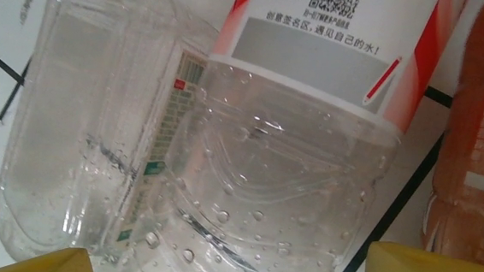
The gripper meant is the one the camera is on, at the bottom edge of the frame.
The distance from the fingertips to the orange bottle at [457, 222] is 6.1 cm.
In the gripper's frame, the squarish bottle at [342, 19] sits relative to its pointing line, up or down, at 6.2 cm up.
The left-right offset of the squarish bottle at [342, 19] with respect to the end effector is 2.7 cm right.
